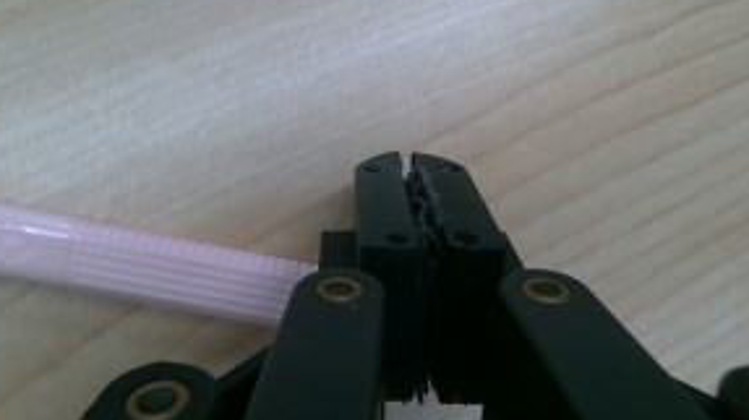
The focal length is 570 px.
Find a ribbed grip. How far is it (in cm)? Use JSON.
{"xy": [121, 264], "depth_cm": 10.3}
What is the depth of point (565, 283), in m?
0.07
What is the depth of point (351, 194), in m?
0.11
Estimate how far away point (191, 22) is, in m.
0.11
